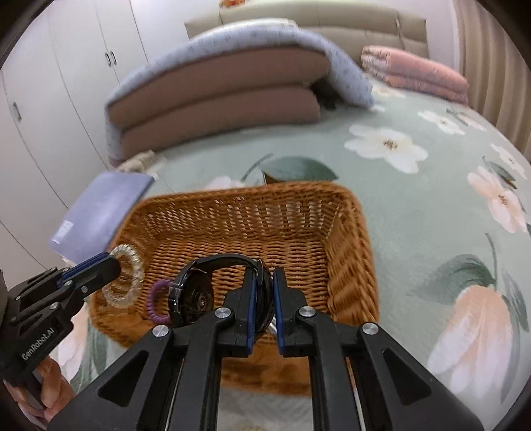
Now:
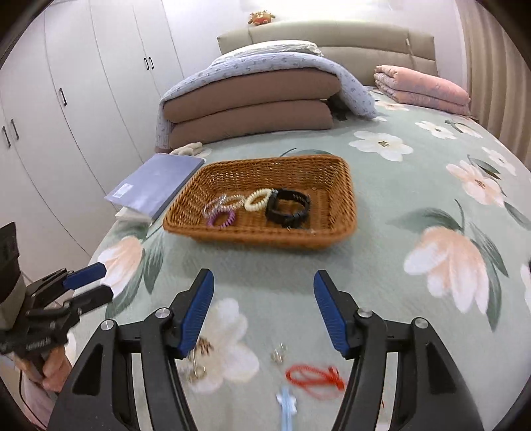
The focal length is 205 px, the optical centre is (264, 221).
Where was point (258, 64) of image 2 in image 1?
[220, 43]
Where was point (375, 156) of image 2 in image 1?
[383, 166]
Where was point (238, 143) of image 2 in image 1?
[198, 149]
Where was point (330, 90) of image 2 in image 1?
[316, 72]
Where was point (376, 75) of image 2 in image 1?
[363, 56]
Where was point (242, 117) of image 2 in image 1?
[201, 114]
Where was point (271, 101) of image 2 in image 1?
[238, 90]
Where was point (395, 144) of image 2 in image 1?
[404, 145]
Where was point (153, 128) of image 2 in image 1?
hidden
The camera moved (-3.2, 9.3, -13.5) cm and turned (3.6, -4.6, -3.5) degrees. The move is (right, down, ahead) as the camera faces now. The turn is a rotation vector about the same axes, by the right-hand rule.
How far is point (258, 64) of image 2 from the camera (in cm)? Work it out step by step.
Same point in image 1: (220, 43)
Lens distortion: too large to triangulate
Estimated depth ≈ 49.5 cm
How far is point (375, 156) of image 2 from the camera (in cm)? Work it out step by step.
Same point in image 1: (383, 166)
Lens distortion: too large to triangulate
Estimated depth ≈ 42.8 cm
